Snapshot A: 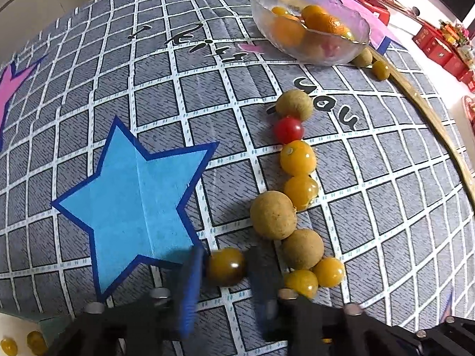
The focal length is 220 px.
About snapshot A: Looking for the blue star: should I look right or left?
left

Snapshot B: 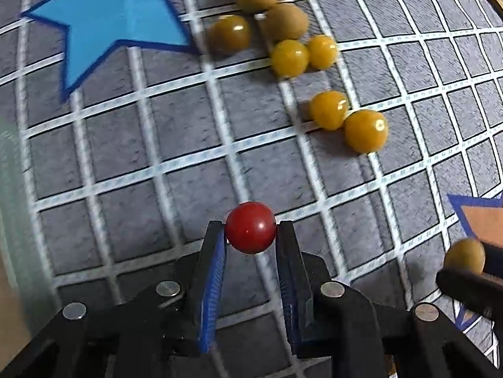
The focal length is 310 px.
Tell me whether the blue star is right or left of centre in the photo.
left

